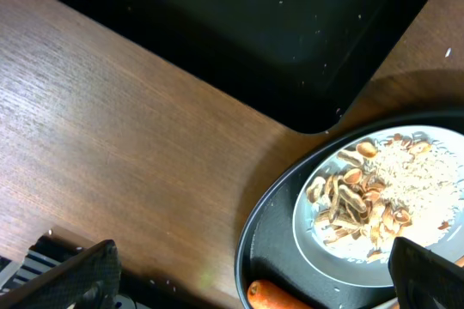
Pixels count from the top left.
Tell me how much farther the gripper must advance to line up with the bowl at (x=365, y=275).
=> 0.15 m
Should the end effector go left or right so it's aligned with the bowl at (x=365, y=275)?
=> right
